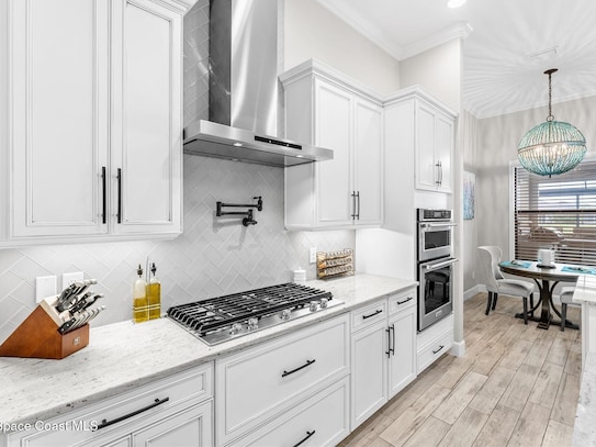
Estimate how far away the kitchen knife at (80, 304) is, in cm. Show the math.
Edges: (89, 291), (70, 313)
Actual size across the view ≈ 12.0 cm
Size in pixels = √((89 - 70)² + (313 - 291)²) = 29 px
Focal length ≈ 310 px
Distance from the camera = focal length × actual size / size in pixels = 310 × 12.0 / 29 = 128.3 cm
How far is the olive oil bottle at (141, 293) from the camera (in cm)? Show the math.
Edges: (140, 264), (140, 322)
Actual size across the view ≈ 30.0 cm
Size in pixels = 322 - 264 = 58 px
Distance from the camera = focal length × actual size / size in pixels = 310 × 30.0 / 58 = 160.3 cm
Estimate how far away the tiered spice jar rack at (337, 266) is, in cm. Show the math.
Edges: (315, 264), (354, 264)
Actual size across the view ≈ 33.4 cm
Size in pixels = 354 - 315 = 39 px
Distance from the camera = focal length × actual size / size in pixels = 310 × 33.4 / 39 = 265.5 cm
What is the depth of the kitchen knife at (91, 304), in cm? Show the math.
Edges: (82, 308), (104, 308)
Actual size across the view ≈ 9.0 cm
Size in pixels = 104 - 82 = 22 px
Distance from the camera = focal length × actual size / size in pixels = 310 × 9.0 / 22 = 126.8 cm
